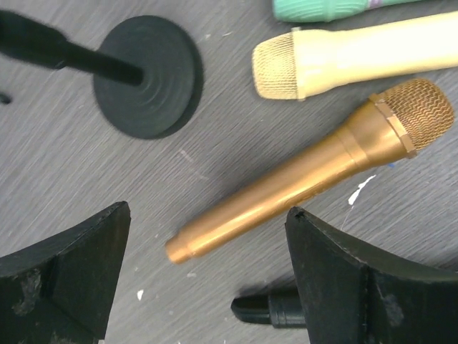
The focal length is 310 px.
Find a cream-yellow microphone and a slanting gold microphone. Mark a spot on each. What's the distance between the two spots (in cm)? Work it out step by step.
Cream-yellow microphone: pixel (308, 61), depth: about 20.0 cm
Slanting gold microphone: pixel (405, 116), depth: about 18.5 cm
Difference in the image plane: about 6.6 cm
Depth difference = 20.0 - 18.5 = 1.5 cm
Total distance = sqrt(difference in the image plane^2 + depth difference^2) = sqrt(6.6^2 + 1.5^2) = 6.8 cm
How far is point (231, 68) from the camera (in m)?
0.262
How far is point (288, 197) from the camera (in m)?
0.229
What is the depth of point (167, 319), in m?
0.311
